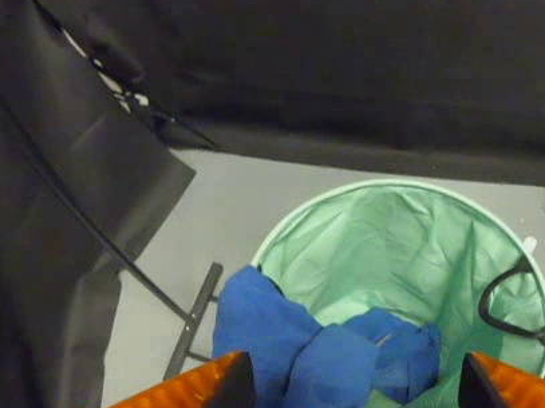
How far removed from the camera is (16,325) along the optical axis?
27.79 inches

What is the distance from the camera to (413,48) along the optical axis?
2.408 feet

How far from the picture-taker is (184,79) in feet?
3.034

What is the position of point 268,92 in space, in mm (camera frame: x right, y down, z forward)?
(-15, -275, 912)

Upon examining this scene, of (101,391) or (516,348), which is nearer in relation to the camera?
(516,348)

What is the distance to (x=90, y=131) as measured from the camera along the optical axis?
2.843 ft

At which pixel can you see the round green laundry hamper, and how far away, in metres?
(430, 242), 0.586 metres

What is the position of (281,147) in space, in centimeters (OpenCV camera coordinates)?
(2.1, -15.9, 106.4)

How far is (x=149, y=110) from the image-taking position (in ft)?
3.282

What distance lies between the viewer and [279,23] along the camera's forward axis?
74.7 centimetres

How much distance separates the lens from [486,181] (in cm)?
103.4

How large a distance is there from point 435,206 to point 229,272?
1.809 ft

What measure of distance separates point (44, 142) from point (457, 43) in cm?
85.2

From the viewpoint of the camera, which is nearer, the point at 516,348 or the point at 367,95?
the point at 516,348

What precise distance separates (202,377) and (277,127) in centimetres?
91.1

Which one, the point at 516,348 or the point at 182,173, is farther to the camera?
the point at 182,173

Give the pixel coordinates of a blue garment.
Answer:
[311, 356]

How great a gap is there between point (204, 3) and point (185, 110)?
33.9 cm

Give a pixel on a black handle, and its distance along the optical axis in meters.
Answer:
[505, 296], 0.466 meters

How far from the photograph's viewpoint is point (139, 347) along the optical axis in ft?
2.852
